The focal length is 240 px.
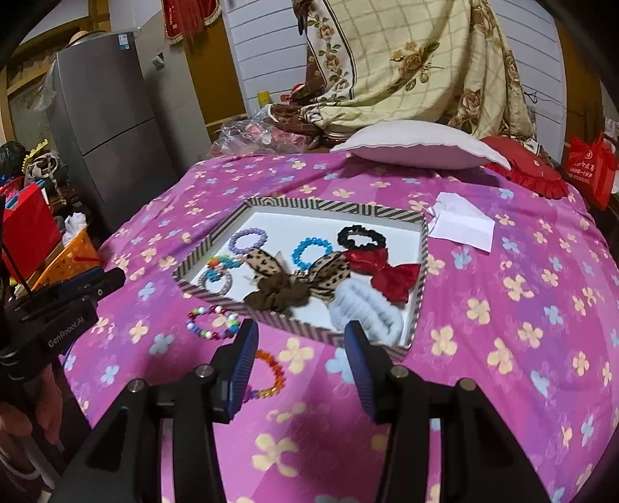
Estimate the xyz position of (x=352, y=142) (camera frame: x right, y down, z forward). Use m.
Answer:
(0.119, -0.271, 0.468)

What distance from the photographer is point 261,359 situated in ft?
0.797

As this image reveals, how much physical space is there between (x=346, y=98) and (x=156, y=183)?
3.916 feet

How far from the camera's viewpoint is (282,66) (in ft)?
2.890

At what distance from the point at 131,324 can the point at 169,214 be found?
381mm

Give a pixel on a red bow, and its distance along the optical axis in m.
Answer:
(387, 273), 0.267 m

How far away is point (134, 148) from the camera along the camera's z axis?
39.55 inches

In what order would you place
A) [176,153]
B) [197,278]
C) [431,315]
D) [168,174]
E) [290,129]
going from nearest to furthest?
[431,315] → [197,278] → [290,129] → [168,174] → [176,153]

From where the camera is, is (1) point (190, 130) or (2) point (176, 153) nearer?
(1) point (190, 130)

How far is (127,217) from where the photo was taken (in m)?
1.083

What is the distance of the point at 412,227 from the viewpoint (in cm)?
34.4

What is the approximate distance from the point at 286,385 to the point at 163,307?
0.780 ft

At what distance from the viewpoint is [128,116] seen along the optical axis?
891mm

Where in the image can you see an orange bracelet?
(271, 373)

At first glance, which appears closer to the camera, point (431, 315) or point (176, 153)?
point (431, 315)

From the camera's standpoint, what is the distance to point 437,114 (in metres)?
0.631

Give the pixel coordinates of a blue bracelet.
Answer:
[312, 252]

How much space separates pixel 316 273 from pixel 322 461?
203 millimetres

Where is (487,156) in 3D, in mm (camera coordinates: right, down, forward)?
(411, -235, 352)

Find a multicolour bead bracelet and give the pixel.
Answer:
[213, 323]

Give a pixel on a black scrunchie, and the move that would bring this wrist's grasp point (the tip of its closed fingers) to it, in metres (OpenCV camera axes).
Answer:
(362,238), offset (0.098, -0.077, 0.228)

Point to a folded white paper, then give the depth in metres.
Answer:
[460,226], 0.318 metres

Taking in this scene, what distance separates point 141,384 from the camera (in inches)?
2.53
